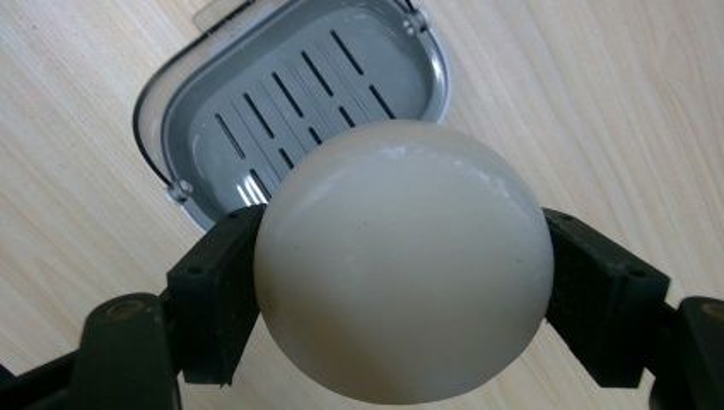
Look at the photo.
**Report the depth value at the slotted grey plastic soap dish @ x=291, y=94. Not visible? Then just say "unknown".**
The camera is separated from the slotted grey plastic soap dish @ x=291, y=94 by 181 millimetres.

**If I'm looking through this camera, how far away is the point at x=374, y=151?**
The camera sees the point at x=374, y=151 at a depth of 72 millimetres.

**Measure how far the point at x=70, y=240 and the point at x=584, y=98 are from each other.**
The point at x=70, y=240 and the point at x=584, y=98 are 302 millimetres apart.

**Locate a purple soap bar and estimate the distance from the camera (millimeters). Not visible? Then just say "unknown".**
unknown

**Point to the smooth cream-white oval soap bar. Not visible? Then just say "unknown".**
x=402, y=260

